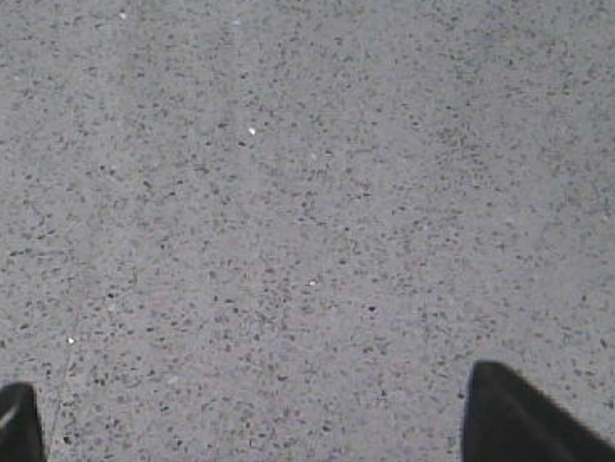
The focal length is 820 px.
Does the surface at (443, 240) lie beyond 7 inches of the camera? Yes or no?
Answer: Yes.
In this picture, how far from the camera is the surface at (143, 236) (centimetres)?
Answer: Approximately 34.8 centimetres.
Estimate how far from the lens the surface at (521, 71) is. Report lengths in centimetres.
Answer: Roughly 43.0 centimetres from the viewpoint.
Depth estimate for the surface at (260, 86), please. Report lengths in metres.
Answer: 0.403 metres or so.
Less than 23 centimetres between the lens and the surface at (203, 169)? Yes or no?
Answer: No.
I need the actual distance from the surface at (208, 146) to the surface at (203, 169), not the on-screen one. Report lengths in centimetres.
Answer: They're about 1.4 centimetres apart.
